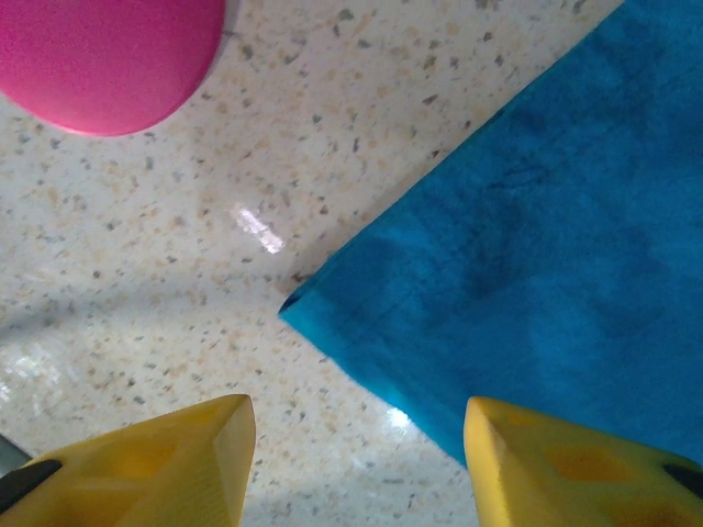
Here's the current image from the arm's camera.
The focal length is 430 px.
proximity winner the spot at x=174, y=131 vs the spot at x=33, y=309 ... The spot at x=174, y=131.
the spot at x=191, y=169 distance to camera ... 113 millimetres.
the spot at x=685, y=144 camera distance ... 92 millimetres.
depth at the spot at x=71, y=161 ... 117 millimetres.
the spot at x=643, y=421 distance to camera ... 118 millimetres.
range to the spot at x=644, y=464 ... 62 millimetres.
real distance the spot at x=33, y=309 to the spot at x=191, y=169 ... 77 millimetres.
